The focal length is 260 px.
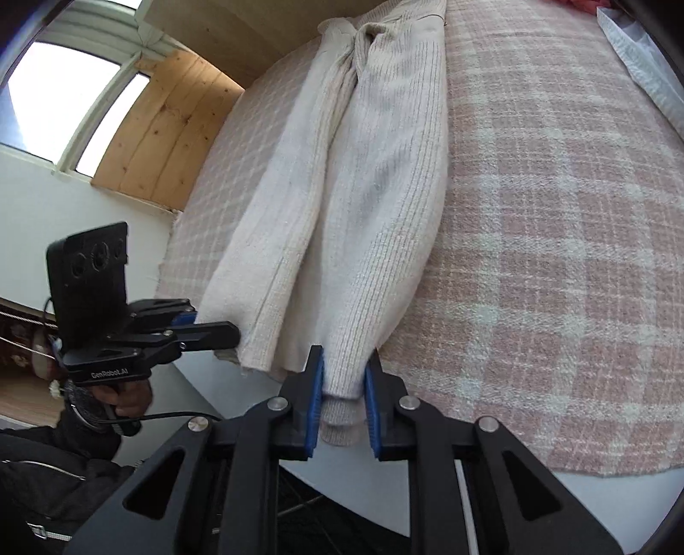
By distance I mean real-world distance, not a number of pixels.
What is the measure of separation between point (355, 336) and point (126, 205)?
665 millimetres

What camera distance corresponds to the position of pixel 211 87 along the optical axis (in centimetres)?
47.6

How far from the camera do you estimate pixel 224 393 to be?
10.24 inches

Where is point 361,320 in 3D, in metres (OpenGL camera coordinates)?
(0.008, -0.016, -0.119)

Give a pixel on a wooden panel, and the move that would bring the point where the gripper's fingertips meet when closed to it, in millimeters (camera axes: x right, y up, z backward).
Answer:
[167,127], offset (-415, 412, -306)

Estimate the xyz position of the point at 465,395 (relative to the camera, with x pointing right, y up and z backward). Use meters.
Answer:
(0.063, -0.056, -0.116)

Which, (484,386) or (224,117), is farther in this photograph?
(224,117)

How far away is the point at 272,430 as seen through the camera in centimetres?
7.2

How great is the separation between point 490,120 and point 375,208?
0.107m

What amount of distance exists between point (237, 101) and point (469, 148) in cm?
66.6

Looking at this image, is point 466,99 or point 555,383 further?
point 466,99

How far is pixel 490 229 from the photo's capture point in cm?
12.6

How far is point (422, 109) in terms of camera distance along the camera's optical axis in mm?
132

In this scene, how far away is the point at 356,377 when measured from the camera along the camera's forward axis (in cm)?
11.1

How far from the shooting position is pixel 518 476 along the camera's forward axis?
0.047m

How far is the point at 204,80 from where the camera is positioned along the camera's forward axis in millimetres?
457

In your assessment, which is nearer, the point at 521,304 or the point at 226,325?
the point at 521,304

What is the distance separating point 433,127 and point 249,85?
0.671 metres
